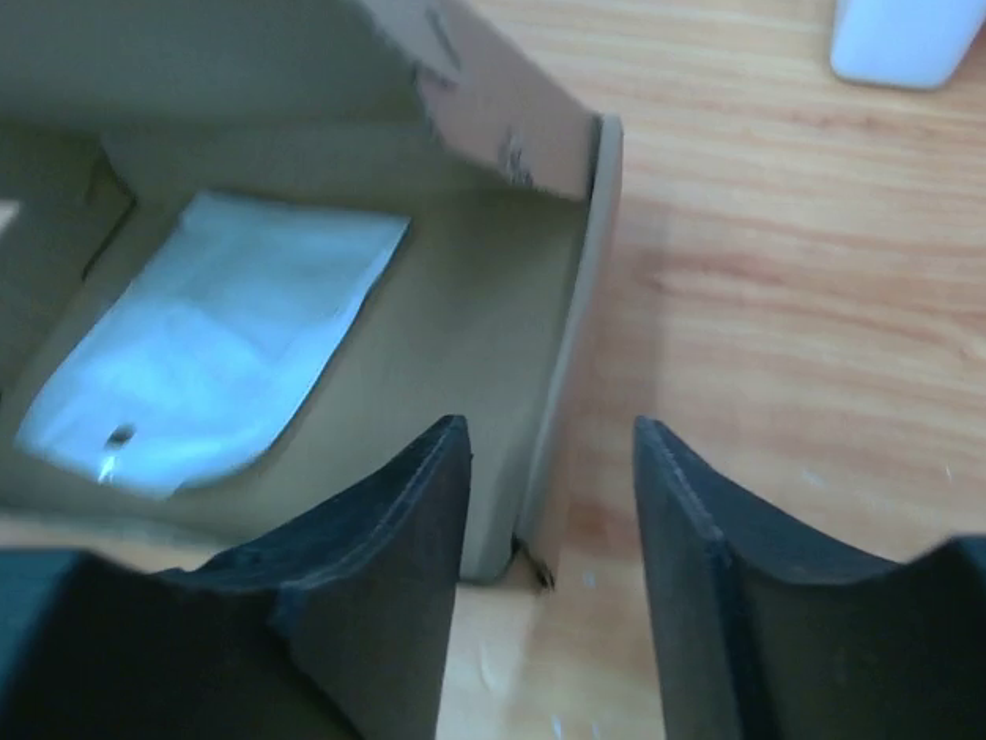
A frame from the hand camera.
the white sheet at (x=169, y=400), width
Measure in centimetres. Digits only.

11.9

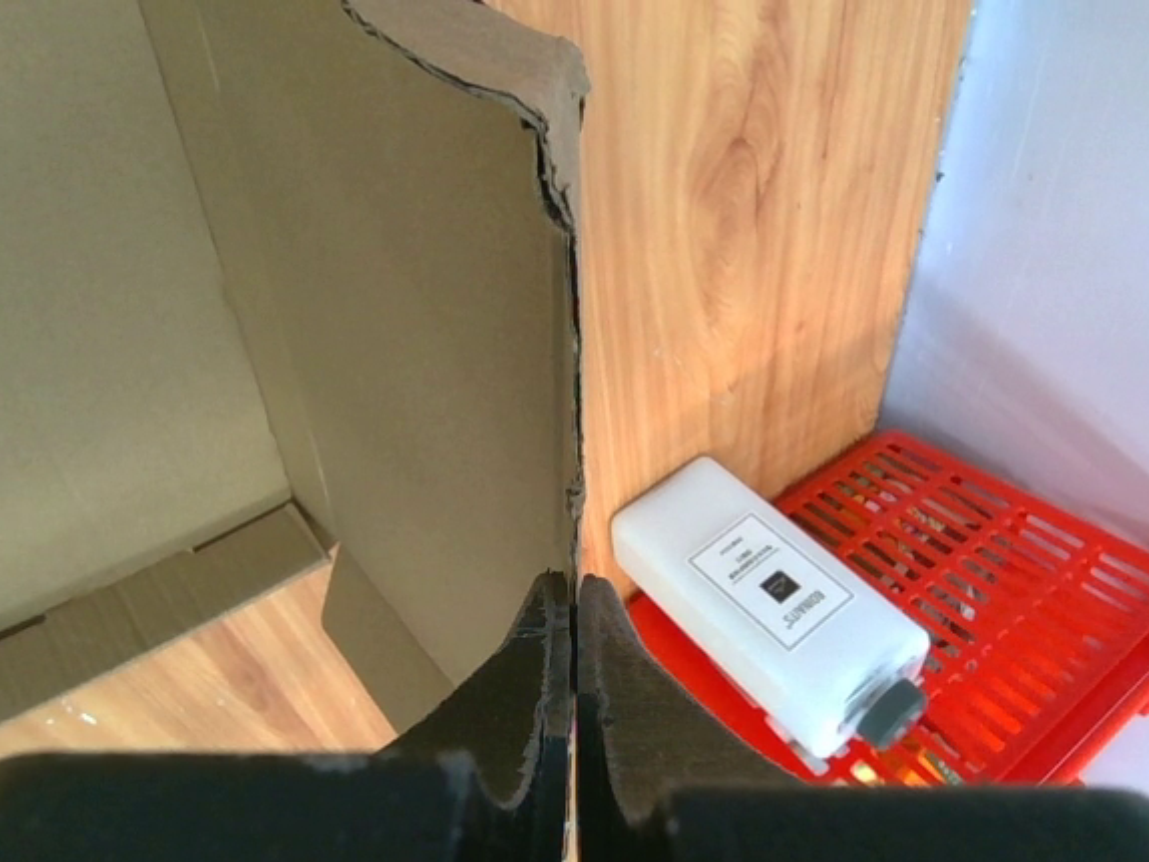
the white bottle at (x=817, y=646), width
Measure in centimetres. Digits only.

8.1

